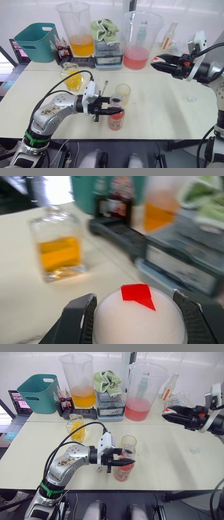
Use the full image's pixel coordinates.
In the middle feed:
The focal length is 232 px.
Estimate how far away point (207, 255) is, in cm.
39.0
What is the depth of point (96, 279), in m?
0.479
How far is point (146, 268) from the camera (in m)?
0.457
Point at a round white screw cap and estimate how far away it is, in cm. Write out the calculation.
Position in the image: (140, 341)
Edges: (94, 339), (187, 339)
Span in pixels = 187 − 94 = 93 px
Physical span ≈ 3.3 cm
Distance = focal length × physical span / span in pixels = 232 × 3.3 / 93 = 8.2 cm
